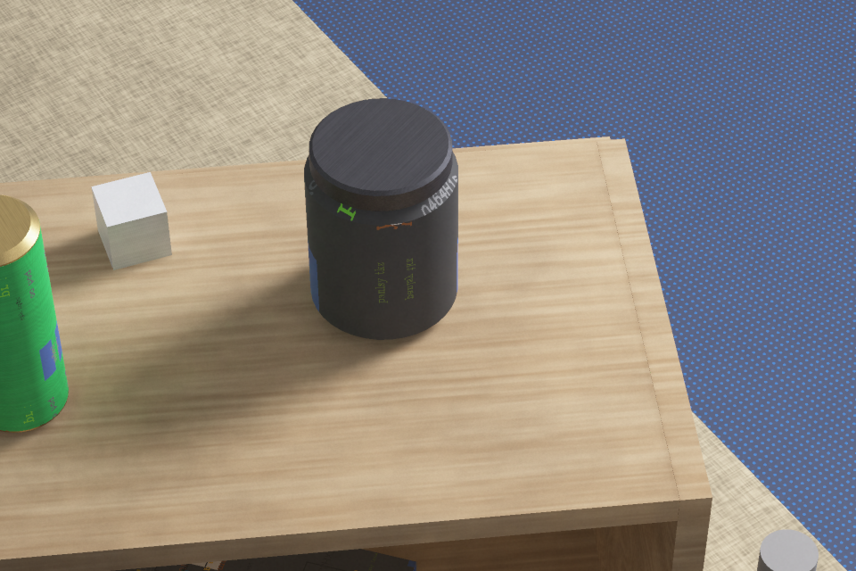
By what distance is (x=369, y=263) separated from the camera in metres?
1.254

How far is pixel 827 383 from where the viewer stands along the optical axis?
2787 mm

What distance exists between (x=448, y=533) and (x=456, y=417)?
72mm

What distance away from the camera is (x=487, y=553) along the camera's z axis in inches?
61.47

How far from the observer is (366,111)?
4.148ft

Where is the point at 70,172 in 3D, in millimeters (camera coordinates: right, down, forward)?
(-282, -89, 1846)

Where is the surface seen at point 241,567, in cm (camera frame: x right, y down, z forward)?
(-12.2, 18.4, 152.5)

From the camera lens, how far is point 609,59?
125.96 inches

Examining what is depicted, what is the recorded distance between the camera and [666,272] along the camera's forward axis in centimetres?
291.6

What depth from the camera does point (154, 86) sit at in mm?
1917

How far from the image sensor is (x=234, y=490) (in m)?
1.230

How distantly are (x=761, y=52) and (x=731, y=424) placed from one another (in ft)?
2.226

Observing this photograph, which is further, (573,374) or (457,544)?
(457,544)

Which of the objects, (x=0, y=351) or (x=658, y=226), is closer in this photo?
(x=0, y=351)

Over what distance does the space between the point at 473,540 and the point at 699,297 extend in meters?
1.361

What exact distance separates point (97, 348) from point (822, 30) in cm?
210.8
